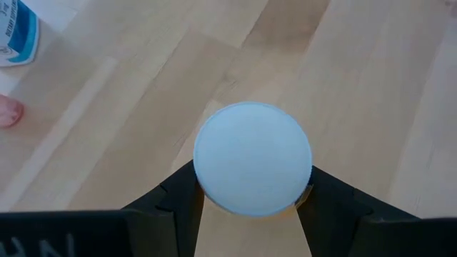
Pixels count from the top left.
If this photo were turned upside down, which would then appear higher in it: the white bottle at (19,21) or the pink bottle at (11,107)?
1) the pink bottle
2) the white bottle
1) the pink bottle
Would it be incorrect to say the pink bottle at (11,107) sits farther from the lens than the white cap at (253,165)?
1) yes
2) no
2) no
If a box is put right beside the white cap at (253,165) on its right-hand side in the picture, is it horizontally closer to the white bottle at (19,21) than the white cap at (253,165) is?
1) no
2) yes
1) no
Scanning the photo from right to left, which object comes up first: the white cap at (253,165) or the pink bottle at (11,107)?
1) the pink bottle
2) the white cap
2) the white cap
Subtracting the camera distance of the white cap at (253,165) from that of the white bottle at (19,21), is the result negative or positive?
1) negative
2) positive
2) positive
